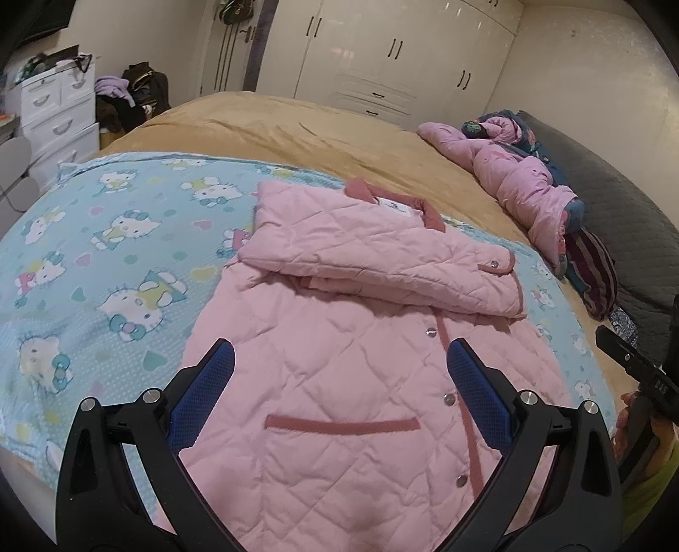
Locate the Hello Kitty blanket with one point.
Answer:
(106, 263)

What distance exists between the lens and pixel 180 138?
58.0 cm

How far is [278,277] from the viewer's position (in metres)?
0.315

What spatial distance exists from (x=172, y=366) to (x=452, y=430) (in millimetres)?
294

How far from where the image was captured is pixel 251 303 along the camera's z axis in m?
0.271

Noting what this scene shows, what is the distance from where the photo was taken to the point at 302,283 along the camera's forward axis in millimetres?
318

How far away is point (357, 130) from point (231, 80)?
214.2 centimetres

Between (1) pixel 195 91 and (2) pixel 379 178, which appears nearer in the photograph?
(2) pixel 379 178

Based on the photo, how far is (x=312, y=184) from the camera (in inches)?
21.78

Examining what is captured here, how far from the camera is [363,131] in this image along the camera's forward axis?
1.150 metres

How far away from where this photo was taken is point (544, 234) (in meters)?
0.703

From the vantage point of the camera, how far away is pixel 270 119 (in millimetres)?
917

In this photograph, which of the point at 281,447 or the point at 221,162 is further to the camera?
the point at 221,162

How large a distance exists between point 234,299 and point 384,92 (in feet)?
8.637

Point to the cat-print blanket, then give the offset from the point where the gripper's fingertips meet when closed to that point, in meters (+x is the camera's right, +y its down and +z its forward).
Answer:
(127, 238), offset (-0.324, -0.085, 0.172)

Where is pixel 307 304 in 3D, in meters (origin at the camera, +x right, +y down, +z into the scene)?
(-0.037, 0.039, 0.301)

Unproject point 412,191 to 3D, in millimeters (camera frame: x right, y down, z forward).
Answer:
(208, -227, 703)

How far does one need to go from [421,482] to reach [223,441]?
0.175m

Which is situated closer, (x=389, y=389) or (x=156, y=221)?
(x=389, y=389)
